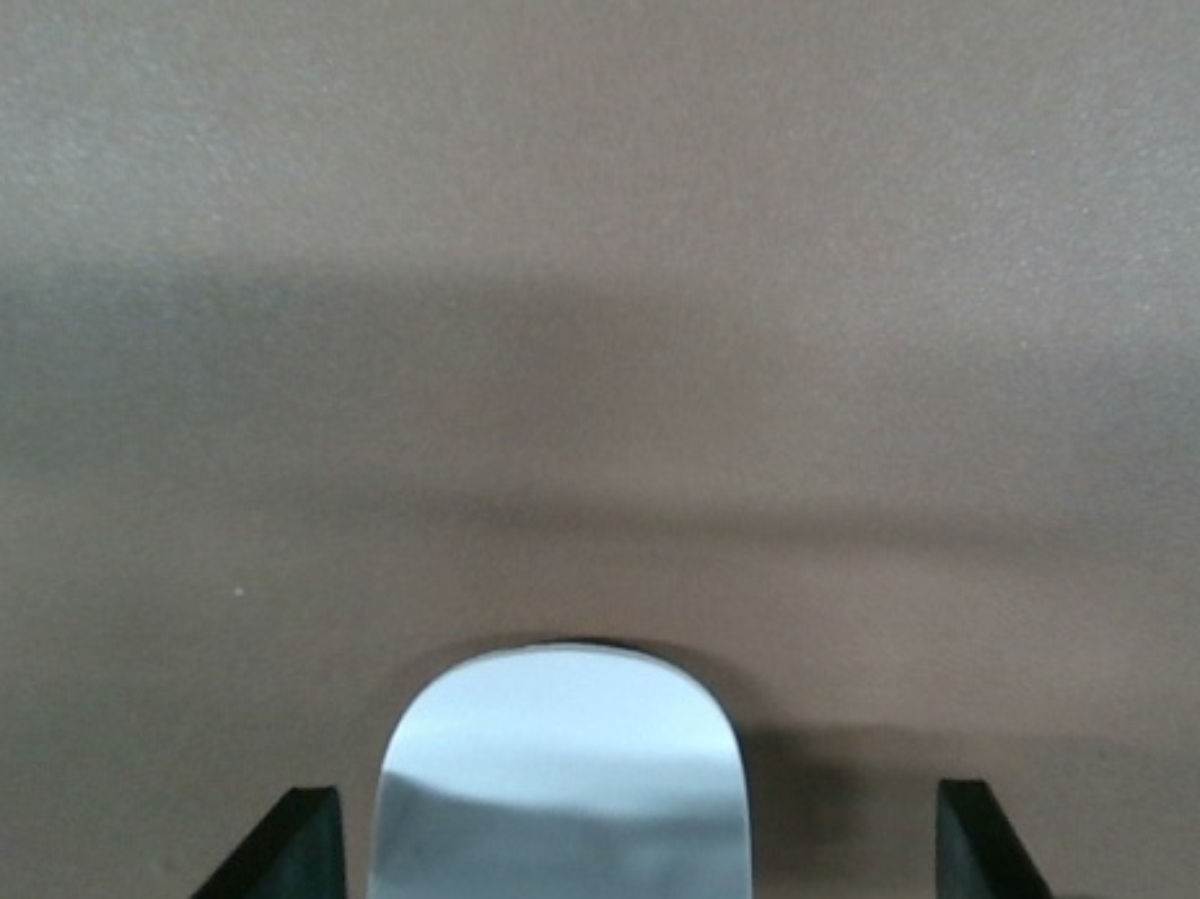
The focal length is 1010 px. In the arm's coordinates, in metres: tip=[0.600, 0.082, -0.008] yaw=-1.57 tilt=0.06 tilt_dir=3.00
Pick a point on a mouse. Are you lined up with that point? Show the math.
Mouse: at (558, 830)
Where the gripper would land: (644, 802)
Offset right in the picture ~ -0.012 m
Offset up in the picture ~ 0.003 m
Picture right, in the arm's axes = (cos(yaw), sin(yaw)) = (cos(-1.57), sin(-1.57)) = (0.001, -1.000)
Picture up, in the arm's axes = (-sin(yaw), cos(yaw)) = (1.000, 0.001)
Move = offset right * picture right + offset up * picture up = -0.012 * (0.001, -1.000) + 0.003 * (1.000, 0.001) = (0.003, 0.012) m
Goal = tip + move = (0.600, 0.082) + (0.003, 0.012) = (0.603, 0.094) m
Length of the move = sqrt(0.003**2 + 0.012**2) = 0.012 m
Lined up (within 0.02 m)? 0.012 < 0.02, so yes
